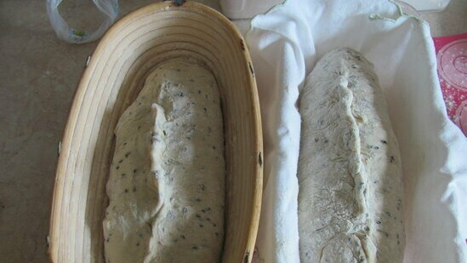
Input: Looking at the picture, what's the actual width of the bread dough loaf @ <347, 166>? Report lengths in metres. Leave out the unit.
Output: 0.103
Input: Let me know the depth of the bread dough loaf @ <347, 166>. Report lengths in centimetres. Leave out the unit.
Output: 63.7
